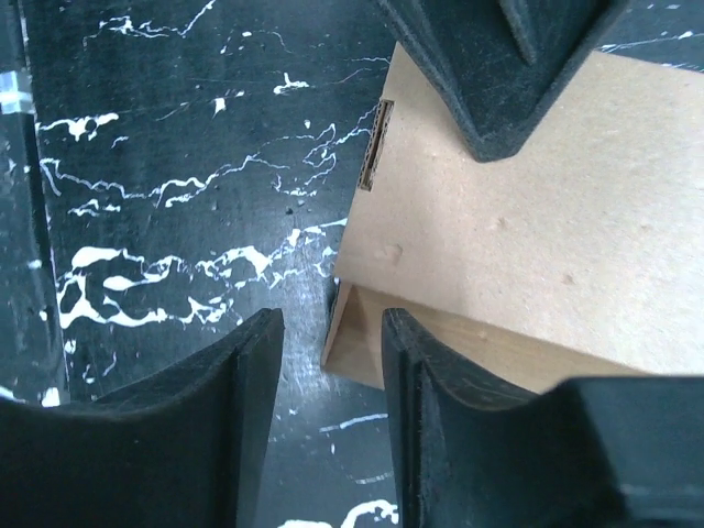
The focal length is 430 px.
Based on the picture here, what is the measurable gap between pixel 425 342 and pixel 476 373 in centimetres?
2.3

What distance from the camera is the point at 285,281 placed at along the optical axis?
201 mm

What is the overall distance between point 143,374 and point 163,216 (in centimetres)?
7.9

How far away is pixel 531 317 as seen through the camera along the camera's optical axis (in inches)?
5.40

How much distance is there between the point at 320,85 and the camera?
194mm

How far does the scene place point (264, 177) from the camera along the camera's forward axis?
0.656ft

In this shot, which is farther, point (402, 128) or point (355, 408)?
point (355, 408)

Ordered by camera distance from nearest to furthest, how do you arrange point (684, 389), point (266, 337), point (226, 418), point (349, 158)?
point (684, 389)
point (226, 418)
point (266, 337)
point (349, 158)

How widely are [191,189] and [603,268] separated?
0.571 feet

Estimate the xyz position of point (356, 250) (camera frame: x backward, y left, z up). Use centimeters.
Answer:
(-14.2, -0.1, 0.6)

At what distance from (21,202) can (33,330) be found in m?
0.066

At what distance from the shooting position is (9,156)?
0.219 metres

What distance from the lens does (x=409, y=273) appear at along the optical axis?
0.462 feet

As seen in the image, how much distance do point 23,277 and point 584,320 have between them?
259 millimetres

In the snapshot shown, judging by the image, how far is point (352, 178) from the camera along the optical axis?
0.195 m

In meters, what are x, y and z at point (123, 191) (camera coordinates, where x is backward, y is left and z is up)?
(-0.209, 0.112, 0.037)

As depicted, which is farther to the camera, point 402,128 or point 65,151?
point 65,151

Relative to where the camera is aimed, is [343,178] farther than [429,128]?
Yes

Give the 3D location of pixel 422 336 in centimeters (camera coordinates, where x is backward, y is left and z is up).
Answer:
(-11.1, -1.8, -1.7)

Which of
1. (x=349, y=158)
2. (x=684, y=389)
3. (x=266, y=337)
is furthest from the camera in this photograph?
(x=349, y=158)

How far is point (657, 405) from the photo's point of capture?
0.034 meters

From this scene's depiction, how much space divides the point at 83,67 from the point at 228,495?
0.216m

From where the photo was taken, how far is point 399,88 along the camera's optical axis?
13.8 cm
